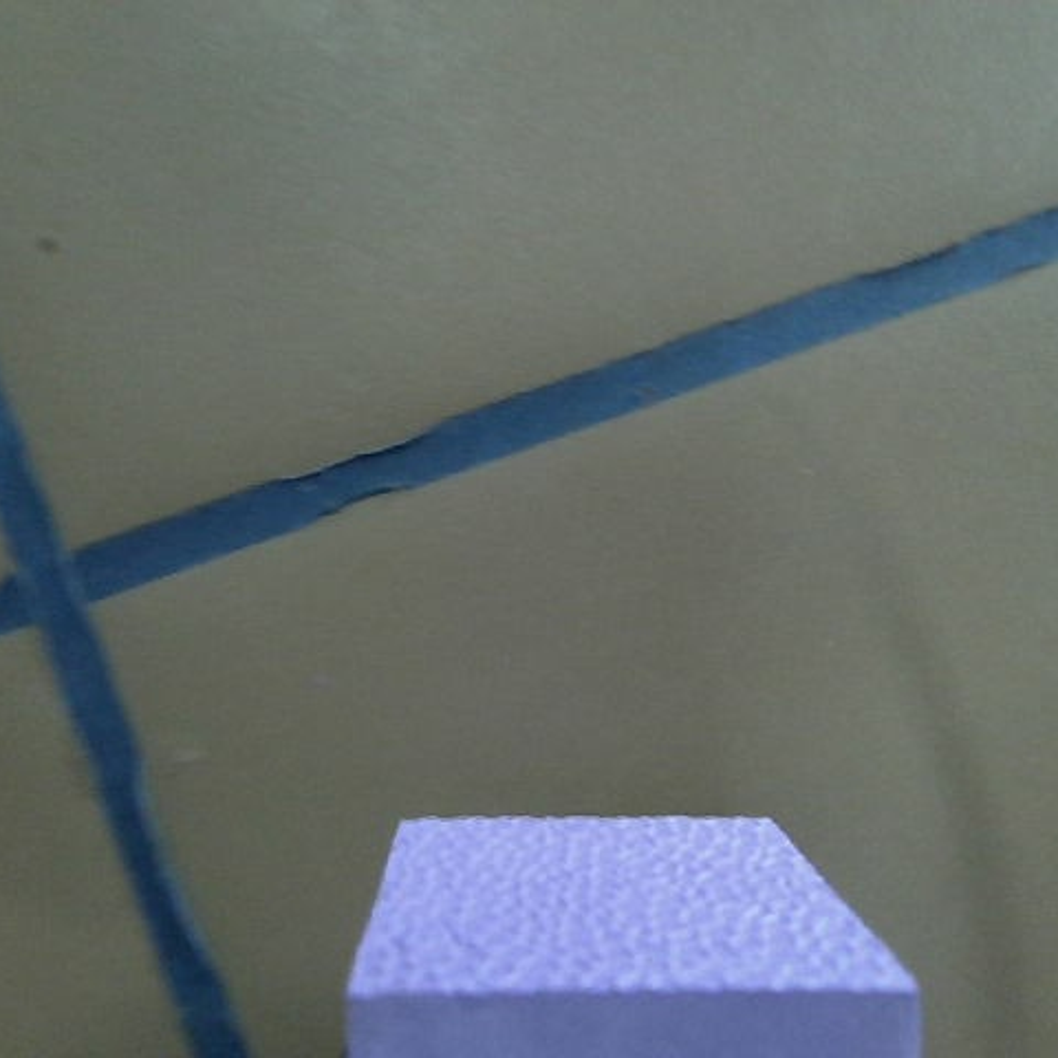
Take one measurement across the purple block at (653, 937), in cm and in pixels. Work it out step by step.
Physical span ≈ 4.9 cm
Endpoints: (364, 937), (876, 937)
Apparent span = 876 - 364 = 512 px
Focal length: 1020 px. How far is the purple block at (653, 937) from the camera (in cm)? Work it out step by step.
Depth = focal length · physical span / apparent span = 1020 · 4.9 / 512 = 9.8 cm
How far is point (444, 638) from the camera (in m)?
0.178
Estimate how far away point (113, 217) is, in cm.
18.0
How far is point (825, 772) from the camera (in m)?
0.182
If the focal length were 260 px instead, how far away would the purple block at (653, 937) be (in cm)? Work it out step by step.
Depth = focal length · physical span / apparent span = 260 · 4.9 / 512 = 2.5 cm
